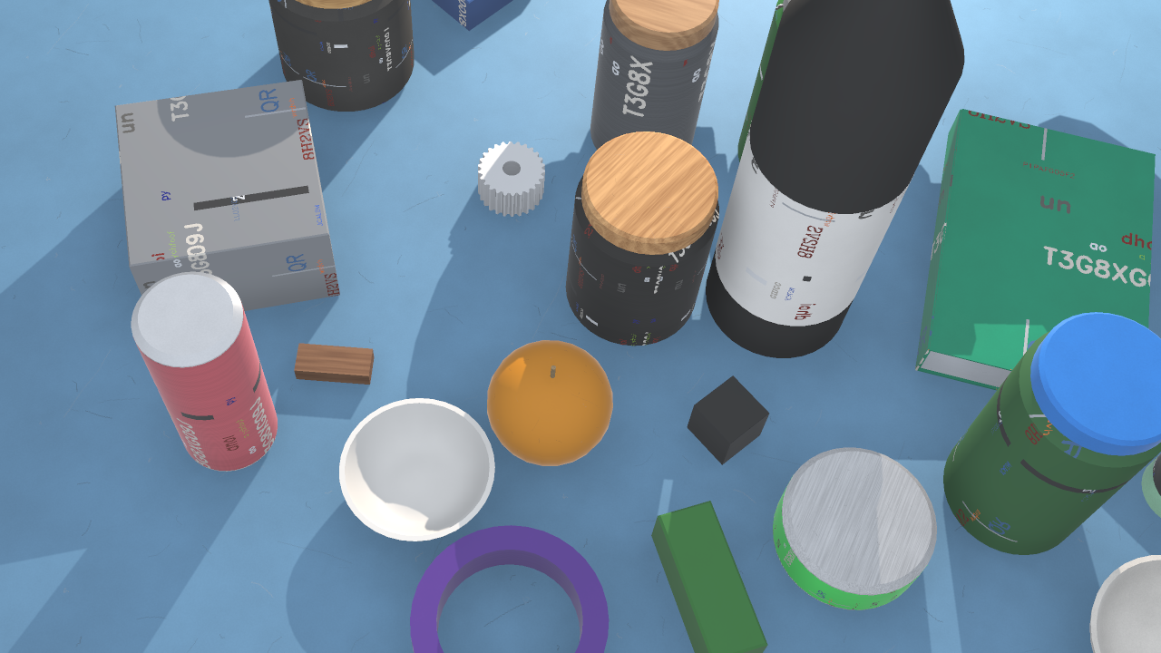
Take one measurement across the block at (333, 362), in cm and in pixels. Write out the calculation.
Actual size ≈ 4.5 cm
Edges: (295, 360), (372, 366)
Size in the image = √((372 - 295)² + (366 - 360)²) = 77 px
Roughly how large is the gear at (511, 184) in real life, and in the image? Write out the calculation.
Actual size ≈ 4.7 cm
Edges: (511, 142), (511, 216)
Size in the image = 216 - 142 = 74 px
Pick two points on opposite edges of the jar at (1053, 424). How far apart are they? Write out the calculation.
Actual size ≈ 7.6 cm
Edges: (1007, 378), (1118, 489)
Size in the image = √((1118 - 1007)² + (489 - 378)²) = 157 px
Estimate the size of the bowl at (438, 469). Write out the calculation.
Actual size ≈ 8.4 cm
Edges: (339, 469), (494, 469)
Size in the image = 494 - 339 = 155 px
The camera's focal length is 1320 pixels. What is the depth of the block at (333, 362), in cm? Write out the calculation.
Depth = focal length × actual size / size in the image = 1320 × 4.5 / 77 = 77.1 cm
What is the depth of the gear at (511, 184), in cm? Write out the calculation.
Depth = focal length × actual size / size in the image = 1320 × 4.7 / 74 = 83.8 cm
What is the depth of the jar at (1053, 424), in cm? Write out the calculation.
Depth = focal length × actual size / size in the image = 1320 × 7.6 / 157 = 63.9 cm
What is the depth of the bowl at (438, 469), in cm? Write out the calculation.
Depth = focal length × actual size / size in the image = 1320 × 8.4 / 155 = 71.5 cm
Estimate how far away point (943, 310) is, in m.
0.793
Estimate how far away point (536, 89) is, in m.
0.890
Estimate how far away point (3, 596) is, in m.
0.699
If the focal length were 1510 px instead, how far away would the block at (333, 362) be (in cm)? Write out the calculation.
Depth = focal length × actual size / size in the image = 1510 × 4.5 / 77 = 88.2 cm
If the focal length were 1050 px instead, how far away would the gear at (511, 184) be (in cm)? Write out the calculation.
Depth = focal length × actual size / size in the image = 1050 × 4.7 / 74 = 66.7 cm
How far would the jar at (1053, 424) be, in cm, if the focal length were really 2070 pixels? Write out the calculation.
Depth = focal length × actual size / size in the image = 2070 × 7.6 / 157 = 100.2 cm
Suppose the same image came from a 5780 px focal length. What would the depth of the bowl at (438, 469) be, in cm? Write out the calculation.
Depth = focal length × actual size / size in the image = 5780 × 8.4 / 155 = 313.2 cm
